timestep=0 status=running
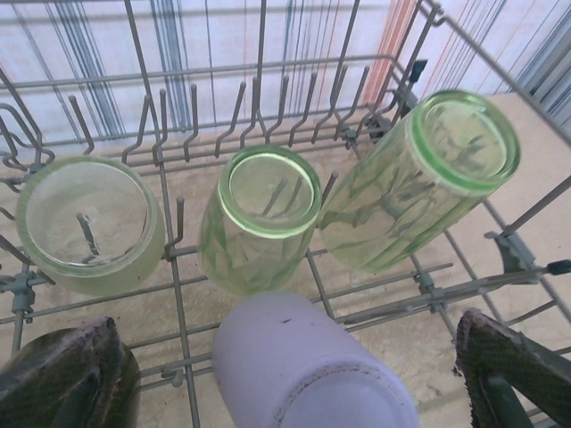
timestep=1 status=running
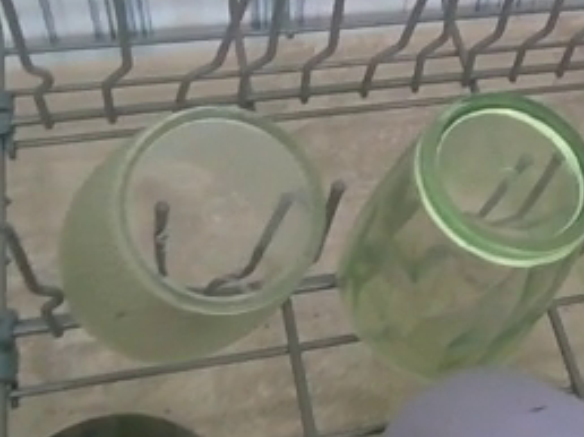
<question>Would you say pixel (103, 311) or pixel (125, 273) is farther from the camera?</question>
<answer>Pixel (103, 311).</answer>
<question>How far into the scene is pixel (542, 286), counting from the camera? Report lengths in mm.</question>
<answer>~283 millimeters.</answer>
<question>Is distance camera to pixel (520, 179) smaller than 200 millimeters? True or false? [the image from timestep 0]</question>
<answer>False.</answer>
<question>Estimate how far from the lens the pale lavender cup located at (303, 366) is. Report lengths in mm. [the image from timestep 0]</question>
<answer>~124 millimeters.</answer>
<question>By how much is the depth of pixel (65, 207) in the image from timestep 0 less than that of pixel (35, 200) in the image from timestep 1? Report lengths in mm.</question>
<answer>272 millimeters.</answer>
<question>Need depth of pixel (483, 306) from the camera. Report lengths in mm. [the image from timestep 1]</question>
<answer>~289 millimeters.</answer>
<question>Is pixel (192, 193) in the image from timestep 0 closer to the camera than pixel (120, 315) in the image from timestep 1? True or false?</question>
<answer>False.</answer>
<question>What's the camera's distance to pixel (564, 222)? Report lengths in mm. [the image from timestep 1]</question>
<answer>~275 millimeters.</answer>
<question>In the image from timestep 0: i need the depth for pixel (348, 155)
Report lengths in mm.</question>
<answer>~406 millimeters.</answer>
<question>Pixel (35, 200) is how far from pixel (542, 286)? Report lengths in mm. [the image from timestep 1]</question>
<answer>~247 millimeters.</answer>
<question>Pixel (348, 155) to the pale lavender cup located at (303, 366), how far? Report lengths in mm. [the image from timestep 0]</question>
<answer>~314 millimeters.</answer>
